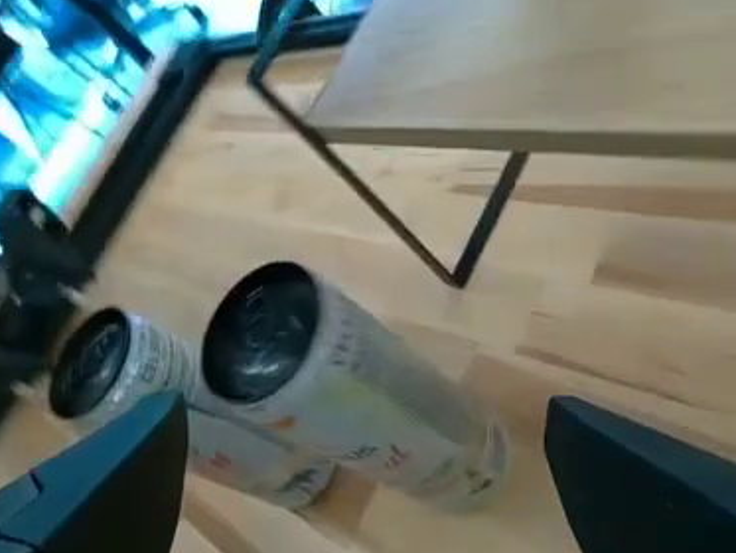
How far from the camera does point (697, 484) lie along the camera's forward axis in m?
0.075

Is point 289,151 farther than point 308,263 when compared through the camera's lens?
Yes

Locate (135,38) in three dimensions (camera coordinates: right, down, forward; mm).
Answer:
(-1048, -1066, 2842)

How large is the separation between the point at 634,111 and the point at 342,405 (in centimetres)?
12.7

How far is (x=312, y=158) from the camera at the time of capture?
0.539 m

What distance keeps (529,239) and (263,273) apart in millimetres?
188

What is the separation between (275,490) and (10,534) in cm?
30.1

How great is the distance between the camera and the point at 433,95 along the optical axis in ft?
0.803

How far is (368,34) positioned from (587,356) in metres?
0.183

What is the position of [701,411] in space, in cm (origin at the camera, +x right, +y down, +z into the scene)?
(14.0, 5.7, 27.6)

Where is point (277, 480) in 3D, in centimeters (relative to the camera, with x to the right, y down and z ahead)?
(-4.9, 11.0, 33.6)

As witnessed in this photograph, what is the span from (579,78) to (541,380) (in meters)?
0.164

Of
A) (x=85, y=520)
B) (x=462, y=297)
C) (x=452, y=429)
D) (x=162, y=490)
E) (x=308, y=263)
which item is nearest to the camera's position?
(x=85, y=520)

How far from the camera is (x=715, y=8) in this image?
19.2cm

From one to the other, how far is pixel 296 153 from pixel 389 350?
1.171 feet

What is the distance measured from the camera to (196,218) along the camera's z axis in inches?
23.87

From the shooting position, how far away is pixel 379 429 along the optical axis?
23.6cm

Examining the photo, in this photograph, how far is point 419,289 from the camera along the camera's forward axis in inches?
15.77

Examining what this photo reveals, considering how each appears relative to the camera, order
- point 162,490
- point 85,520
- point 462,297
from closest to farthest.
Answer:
point 85,520 → point 162,490 → point 462,297

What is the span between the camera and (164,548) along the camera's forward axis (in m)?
0.089

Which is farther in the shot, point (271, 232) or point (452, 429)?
point (271, 232)

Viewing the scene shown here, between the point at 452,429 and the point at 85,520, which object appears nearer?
the point at 85,520

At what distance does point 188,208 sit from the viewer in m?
0.623
